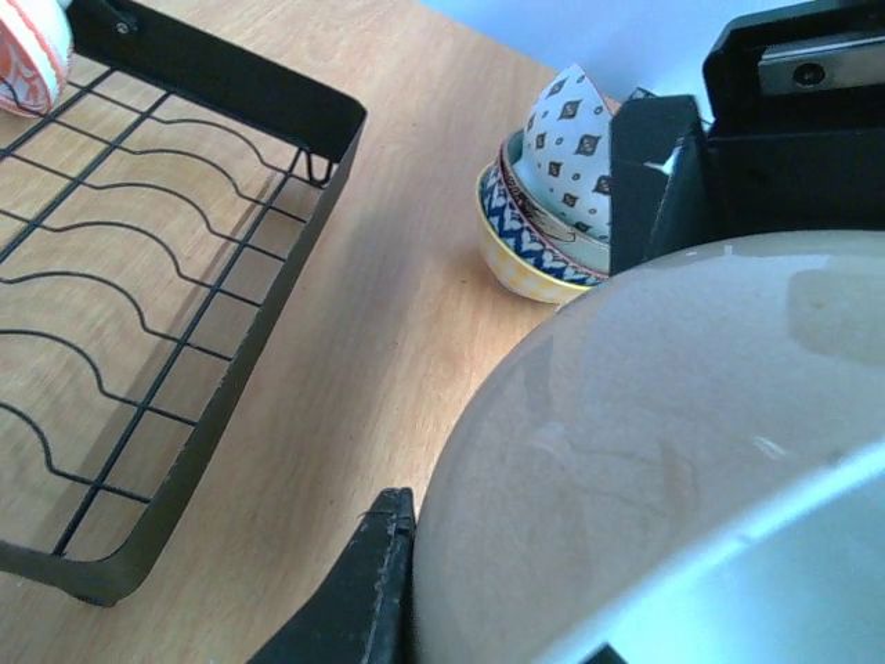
Would the rack at column 158, row 241 be described as being to the right of the gripper?
1. Yes
2. No
2
To get to the rack at column 158, row 241, must the patterned bowl at column 512, row 270 move right or left in the picture?
1. right
2. left
2
